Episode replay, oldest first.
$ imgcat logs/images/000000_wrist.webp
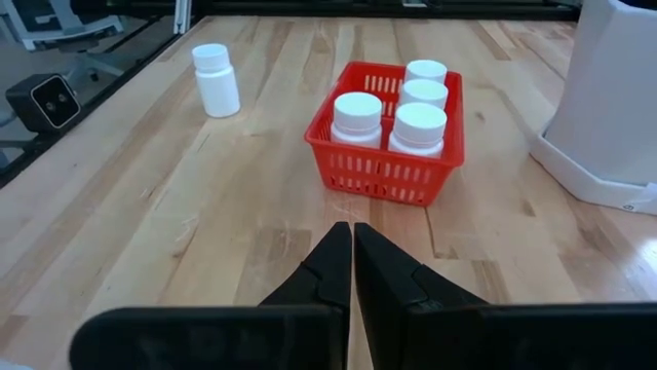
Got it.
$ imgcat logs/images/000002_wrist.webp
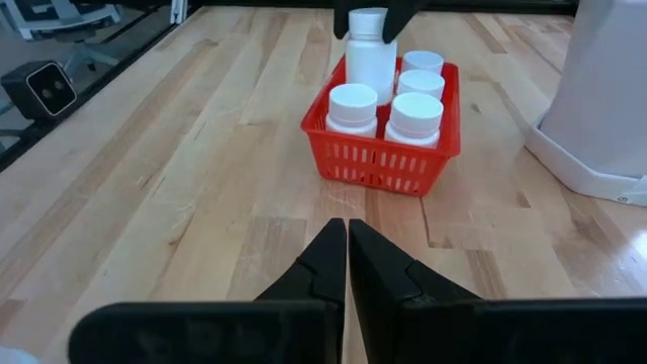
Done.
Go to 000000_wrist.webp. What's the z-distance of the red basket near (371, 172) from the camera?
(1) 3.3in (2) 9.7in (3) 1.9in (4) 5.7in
2
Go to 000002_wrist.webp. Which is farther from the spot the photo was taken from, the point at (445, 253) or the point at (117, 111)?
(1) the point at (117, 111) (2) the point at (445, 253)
1
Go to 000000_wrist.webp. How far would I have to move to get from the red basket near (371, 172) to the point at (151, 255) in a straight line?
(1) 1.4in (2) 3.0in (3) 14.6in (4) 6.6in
4
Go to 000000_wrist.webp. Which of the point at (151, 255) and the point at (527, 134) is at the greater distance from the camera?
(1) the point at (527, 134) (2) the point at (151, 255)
1
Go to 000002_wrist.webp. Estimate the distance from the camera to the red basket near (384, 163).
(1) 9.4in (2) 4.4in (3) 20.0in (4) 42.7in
1
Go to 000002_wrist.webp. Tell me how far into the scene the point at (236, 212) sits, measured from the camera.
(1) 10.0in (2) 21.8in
1
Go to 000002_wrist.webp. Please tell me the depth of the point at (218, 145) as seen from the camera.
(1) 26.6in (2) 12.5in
2
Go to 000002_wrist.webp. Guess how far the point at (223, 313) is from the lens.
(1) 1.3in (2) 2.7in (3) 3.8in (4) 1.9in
1
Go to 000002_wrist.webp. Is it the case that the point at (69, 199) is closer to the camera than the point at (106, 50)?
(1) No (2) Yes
2
